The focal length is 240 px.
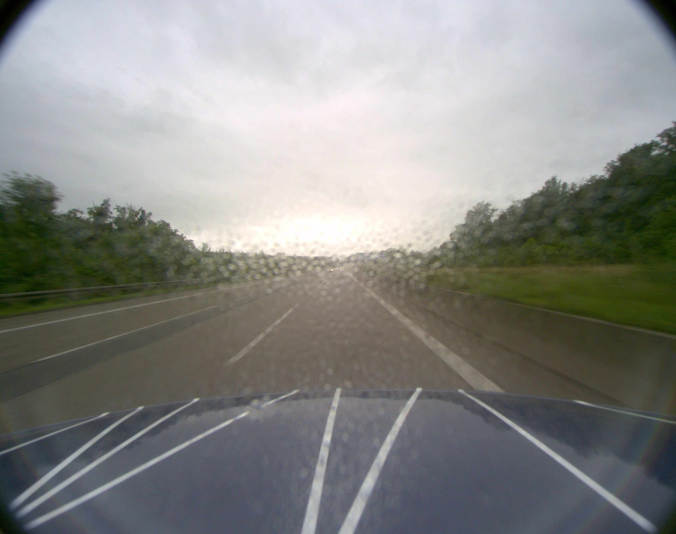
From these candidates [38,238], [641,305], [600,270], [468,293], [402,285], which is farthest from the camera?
[600,270]

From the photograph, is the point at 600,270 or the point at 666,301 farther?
the point at 600,270

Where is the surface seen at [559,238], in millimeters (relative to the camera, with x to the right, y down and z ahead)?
(36479, -5060, 39325)

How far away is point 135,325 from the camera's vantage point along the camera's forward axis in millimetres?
7521

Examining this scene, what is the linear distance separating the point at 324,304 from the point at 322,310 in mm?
1536

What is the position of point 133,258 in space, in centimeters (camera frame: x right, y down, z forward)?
(-1699, -97, 1959)

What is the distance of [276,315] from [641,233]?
40.5 meters

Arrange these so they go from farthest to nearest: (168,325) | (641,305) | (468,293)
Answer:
1. (168,325)
2. (468,293)
3. (641,305)

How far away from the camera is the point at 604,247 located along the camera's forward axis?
99.2ft

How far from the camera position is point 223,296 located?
15.0 meters

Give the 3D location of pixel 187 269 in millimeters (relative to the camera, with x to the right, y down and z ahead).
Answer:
(-16095, -34, 25106)

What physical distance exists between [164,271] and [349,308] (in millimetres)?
20307

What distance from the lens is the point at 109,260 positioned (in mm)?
18868

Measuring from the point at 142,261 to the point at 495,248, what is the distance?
2639 inches

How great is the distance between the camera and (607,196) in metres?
39.0

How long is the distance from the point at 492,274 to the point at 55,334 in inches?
1815

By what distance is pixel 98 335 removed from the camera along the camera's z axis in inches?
252

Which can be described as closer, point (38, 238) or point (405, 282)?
point (405, 282)

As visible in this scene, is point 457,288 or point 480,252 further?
point 480,252

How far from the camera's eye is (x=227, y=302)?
12.2 meters

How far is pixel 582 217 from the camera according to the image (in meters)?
40.9

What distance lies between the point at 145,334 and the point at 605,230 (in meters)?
52.9

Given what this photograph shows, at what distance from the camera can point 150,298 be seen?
14.5m
